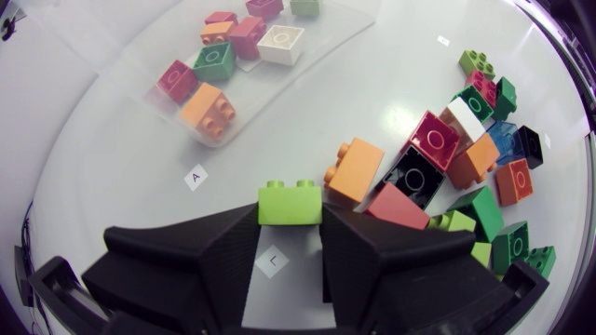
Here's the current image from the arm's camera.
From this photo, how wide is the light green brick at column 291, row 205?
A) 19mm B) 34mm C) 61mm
A) 19mm
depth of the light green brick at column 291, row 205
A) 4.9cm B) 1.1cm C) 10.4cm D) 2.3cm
C) 10.4cm
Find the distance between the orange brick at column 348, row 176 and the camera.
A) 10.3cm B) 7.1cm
A) 10.3cm
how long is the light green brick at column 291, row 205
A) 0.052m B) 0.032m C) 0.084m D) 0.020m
B) 0.032m
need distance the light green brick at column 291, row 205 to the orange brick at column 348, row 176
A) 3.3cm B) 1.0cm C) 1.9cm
A) 3.3cm
